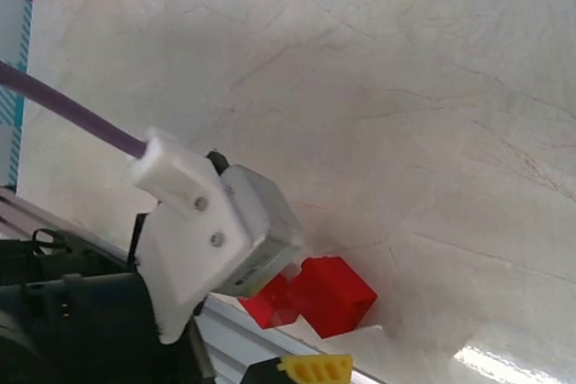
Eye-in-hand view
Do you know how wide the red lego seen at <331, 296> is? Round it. 2 inches
